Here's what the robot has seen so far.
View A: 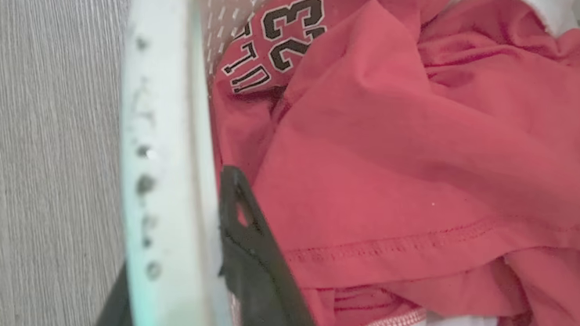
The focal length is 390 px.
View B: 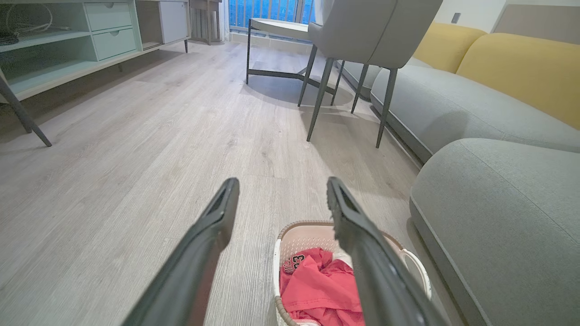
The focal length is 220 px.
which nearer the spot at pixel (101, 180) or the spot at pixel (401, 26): The spot at pixel (101, 180).
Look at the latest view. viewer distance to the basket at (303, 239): 543mm.
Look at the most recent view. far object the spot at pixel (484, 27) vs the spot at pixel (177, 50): The spot at pixel (177, 50).
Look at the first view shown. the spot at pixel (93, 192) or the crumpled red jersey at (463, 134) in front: The crumpled red jersey at (463, 134).
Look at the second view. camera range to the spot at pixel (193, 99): 1395mm.
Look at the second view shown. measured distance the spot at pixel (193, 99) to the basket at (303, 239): 1204mm.
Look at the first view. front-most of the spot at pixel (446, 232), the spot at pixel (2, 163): The spot at pixel (446, 232).
